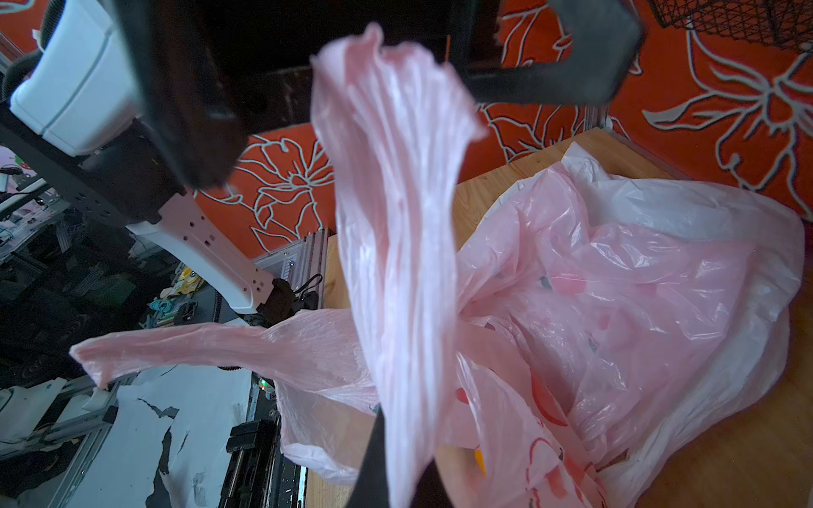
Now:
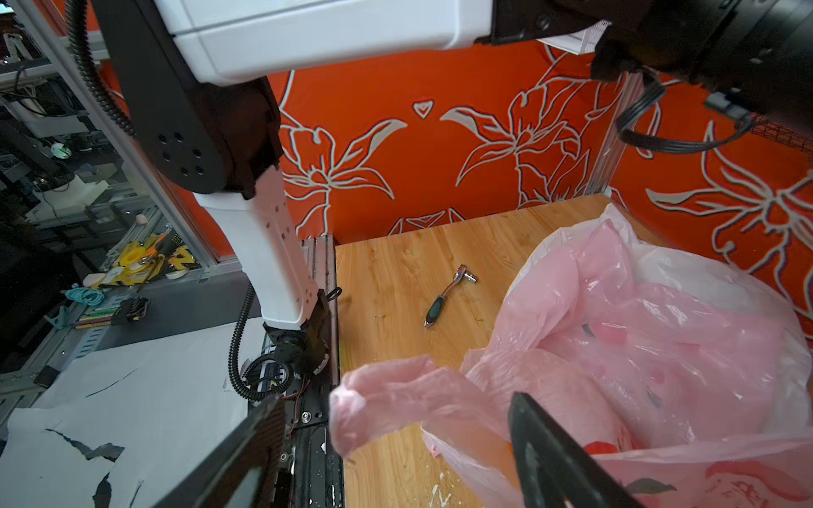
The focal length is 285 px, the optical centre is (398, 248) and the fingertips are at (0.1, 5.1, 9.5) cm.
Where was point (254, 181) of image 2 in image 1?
[157, 209]
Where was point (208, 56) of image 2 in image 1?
[62, 140]
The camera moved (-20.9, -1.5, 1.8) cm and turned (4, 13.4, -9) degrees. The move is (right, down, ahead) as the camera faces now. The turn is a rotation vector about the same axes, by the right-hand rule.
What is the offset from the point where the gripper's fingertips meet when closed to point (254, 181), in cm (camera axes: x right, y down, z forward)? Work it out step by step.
Match in image 1: (157, 209)
Lens distortion: small
With the camera's turn undone = (157, 209) rotated by (-4, -13.4, 9) degrees = (28, 168)
Shift in x = 28 − 254 = -226 px
Pixels from centre = 28 − 398 = -370 px
Depth = (focal length × move right − pixels from centre × move ahead) ÷ shift = (285 × (-20.9) − (-370) × 1.8) ÷ (-226) = (-5956.5 − (-666)) ÷ (-226) = -5290.5 ÷ (-226) = 23.4 cm
Right of the camera ≈ -11.8 cm
Down from the camera ≈ -5.1 cm
From the fingertips = (right, down, depth) − fingertips = (-11.8, -5.1, 23.4) − (0.1, 5.1, 9.5) = (-11.9, -10.2, 13.9) cm
Between the fingers? no
